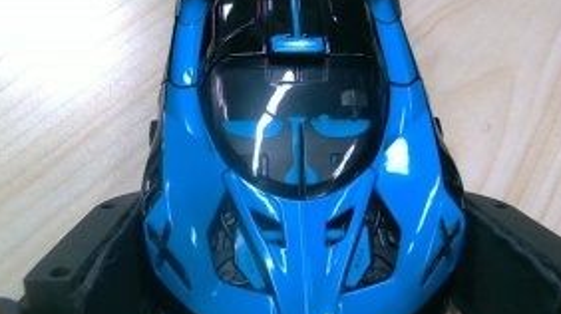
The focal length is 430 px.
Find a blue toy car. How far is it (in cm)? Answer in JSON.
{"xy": [305, 219], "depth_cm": 7.9}
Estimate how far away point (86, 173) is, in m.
0.12
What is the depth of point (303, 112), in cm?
8.5
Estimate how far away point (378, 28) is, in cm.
9.7
